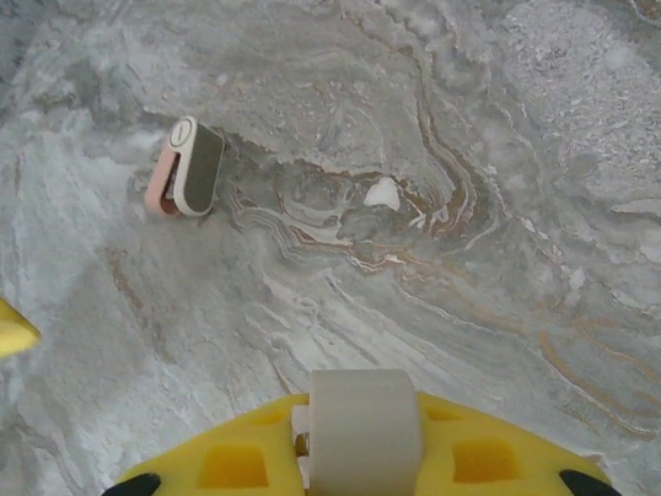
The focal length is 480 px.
(1) What's the z-distance of the point at [219, 107] from the camera?
A) 17.6 cm B) 35.1 cm C) 8.8 cm
Solution: B
(2) In this picture, how far from the camera is the point at [576, 328]?
A) 9.7 cm B) 18.9 cm
Solution: B
(3) 20 cm — is the point at [9, 155] closer than that to the camera?
A) No B) Yes
Solution: A
(4) What distance is the point at [313, 338] from the camera at?
A) 25.2 cm B) 54.8 cm
Solution: A
(5) Report the depth value at the point at [205, 463].
A) 4.0 cm B) 6.8 cm C) 20.1 cm D) 11.7 cm
Solution: B
(6) what depth is the point at [331, 103] at
A) 13.6 cm B) 6.3 cm C) 29.5 cm
Solution: C
(7) In this picture, how far from the camera is the point at [220, 364]?
A) 16.0 cm B) 27.9 cm
Solution: B
(8) How far apart, point to point, are the point at [331, 103] and the point at [576, 328]?
A) 29.4 cm B) 18.9 cm
Solution: B
